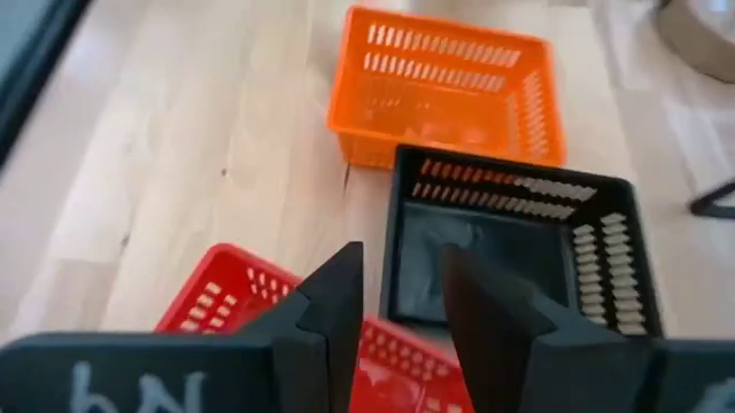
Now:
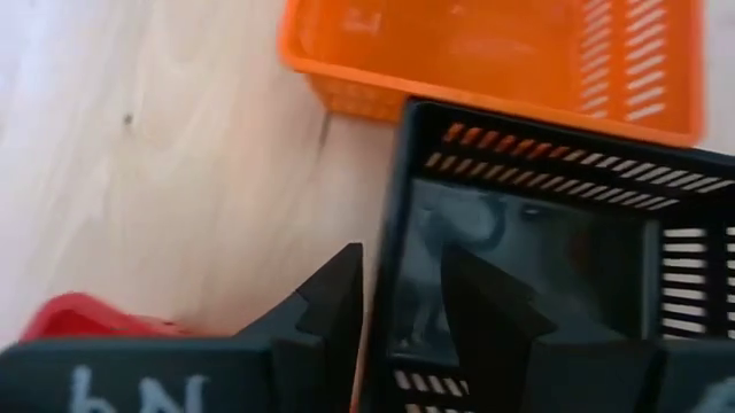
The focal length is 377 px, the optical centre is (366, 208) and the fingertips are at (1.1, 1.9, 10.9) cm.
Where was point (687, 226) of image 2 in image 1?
[578, 225]
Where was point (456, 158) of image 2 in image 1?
[430, 186]
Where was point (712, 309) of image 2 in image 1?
[605, 285]
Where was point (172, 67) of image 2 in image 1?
[251, 140]
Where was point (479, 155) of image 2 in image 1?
[444, 182]
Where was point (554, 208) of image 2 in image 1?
[499, 219]
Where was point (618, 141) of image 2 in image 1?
[522, 166]
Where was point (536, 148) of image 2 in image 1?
[476, 173]
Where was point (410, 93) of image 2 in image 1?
[399, 142]
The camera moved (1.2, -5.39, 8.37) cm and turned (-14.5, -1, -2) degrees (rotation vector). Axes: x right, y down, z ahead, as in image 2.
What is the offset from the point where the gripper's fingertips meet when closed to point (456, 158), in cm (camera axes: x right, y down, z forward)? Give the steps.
In image 1: (430, 186)
Lens distortion: small
Without the rotation = (430, 186) rotated by (14.5, 1, 2) degrees = (443, 89)
Disparity in y = 89 − 158 = -69 px
Pixels from centre = 89 − 208 = -119 px
Depth = (focal length × move down − pixels from centre × move ahead) / disparity = (377 × (-5.39) − (-119) × 8.37) / (-69) = (-2032.03 − (-996.03)) / (-69) = -1036 / (-69) = 15.0 cm
Right of the camera = (x − centre x) × depth / focal length = (456 − 366) × 15.0 / 377 = 3.6 cm
Down from the camera = (y − centre y) × depth / focal length = (158 − 208) × 15.0 / 377 = -2.0 cm
From the fingertips = (right, down, depth) − fingertips = (3.6, -2.0, 15.0) − (1.1, 1.9, 10.9) = (2.5, -3.9, 4.1) cm
Is that point where the fingertips would close? no
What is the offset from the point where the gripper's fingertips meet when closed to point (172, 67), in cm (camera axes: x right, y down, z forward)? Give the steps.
In image 1: (251, 140)
Lens distortion: small
Without the rotation = (251, 140) rotated by (14.5, 1, 2) degrees = (253, 31)
Disparity in x = 253 − 172 = 81 px
Pixels from centre = 253 − 366 = -113 px
Depth = (focal length × move right − pixels from centre × move ahead) / disparity = (377 × 1.2 − (-113) × 8.37) / 81 = (452.4 − (-945.81)) / 81 = 1398.21 / 81 = 17.3 cm
Right of the camera ≈ -9.0 cm
Down from the camera ≈ -6.6 cm
From the fingertips = (right, down, depth) − fingertips = (-9.0, -6.6, 17.3) − (1.1, 1.9, 10.9) = (-10.1, -8.5, 6.4) cm
Is that point where the fingertips would close? no
